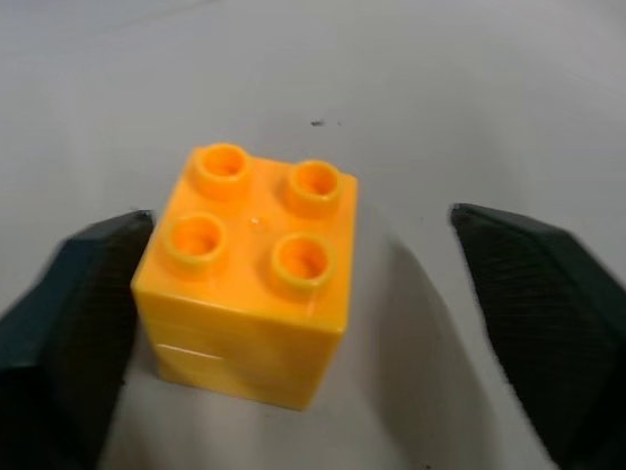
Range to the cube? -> 7.2 centimeters
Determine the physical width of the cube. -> 3.4 centimeters
